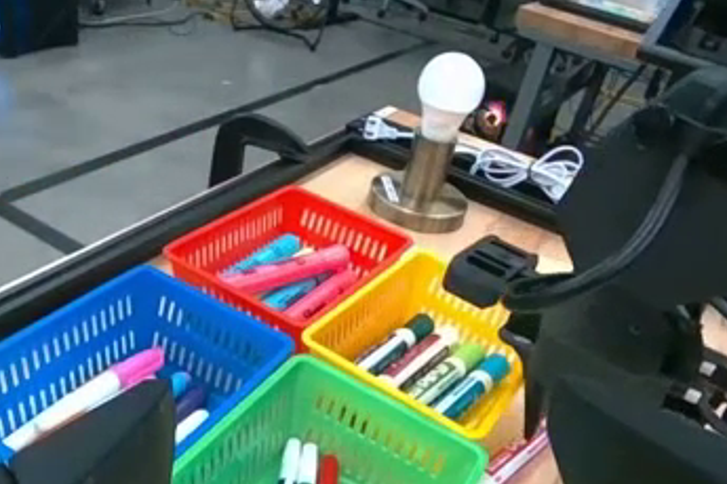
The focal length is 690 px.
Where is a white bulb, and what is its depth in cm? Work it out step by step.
Position in the image: (452, 87)
Opposite edges: (450, 53), (450, 139)
Apparent span = 139 - 53 = 86 px
True span ~ 7.6 cm
Depth = focal length * true span / apparent span = 690 * 7.6 / 86 = 61.0 cm
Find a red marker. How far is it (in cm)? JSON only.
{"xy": [329, 474], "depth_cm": 36.6}
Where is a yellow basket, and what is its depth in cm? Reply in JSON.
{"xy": [403, 293], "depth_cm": 49.2}
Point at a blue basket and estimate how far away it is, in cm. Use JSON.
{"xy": [146, 310], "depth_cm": 42.1}
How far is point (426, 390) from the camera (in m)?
0.437
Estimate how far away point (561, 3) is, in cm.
184.2
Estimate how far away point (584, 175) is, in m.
0.240
